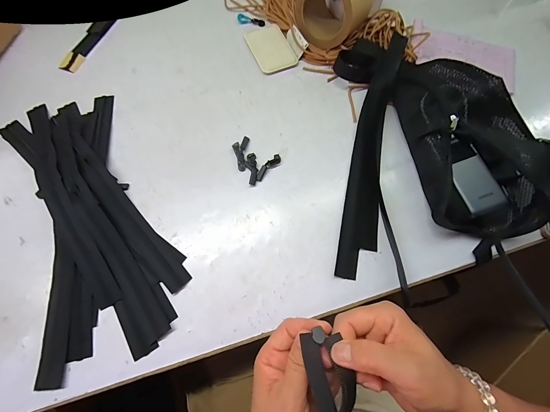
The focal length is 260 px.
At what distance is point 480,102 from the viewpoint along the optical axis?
0.39m

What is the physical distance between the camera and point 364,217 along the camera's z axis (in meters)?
0.38

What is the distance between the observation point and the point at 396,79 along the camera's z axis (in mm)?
423

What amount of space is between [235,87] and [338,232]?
0.30 metres

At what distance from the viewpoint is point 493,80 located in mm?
376

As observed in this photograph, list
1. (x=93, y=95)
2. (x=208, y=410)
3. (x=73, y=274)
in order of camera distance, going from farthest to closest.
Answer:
(x=93, y=95) → (x=208, y=410) → (x=73, y=274)

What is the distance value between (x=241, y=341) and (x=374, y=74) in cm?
44.1

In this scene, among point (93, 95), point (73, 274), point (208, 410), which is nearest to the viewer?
point (73, 274)

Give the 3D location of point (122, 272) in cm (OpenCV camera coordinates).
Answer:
(-19.6, 8.6, 34.0)

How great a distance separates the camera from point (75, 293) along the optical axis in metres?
0.33

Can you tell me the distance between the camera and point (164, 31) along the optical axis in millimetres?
488

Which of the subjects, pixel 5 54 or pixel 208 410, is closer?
pixel 208 410

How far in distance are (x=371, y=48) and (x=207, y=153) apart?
0.32 meters

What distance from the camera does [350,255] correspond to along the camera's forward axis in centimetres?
36.0

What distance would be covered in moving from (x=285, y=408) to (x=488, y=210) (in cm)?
32.9

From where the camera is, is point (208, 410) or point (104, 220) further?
point (208, 410)

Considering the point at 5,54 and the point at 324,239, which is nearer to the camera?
the point at 324,239

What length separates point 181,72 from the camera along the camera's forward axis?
18.06 inches

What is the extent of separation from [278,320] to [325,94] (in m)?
0.36

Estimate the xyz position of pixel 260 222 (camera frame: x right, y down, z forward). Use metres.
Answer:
(-0.021, 0.023, 0.373)

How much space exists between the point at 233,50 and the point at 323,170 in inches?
11.00

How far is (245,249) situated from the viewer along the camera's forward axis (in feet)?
1.18

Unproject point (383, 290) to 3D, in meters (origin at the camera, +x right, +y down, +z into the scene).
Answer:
(0.142, 0.111, 0.346)
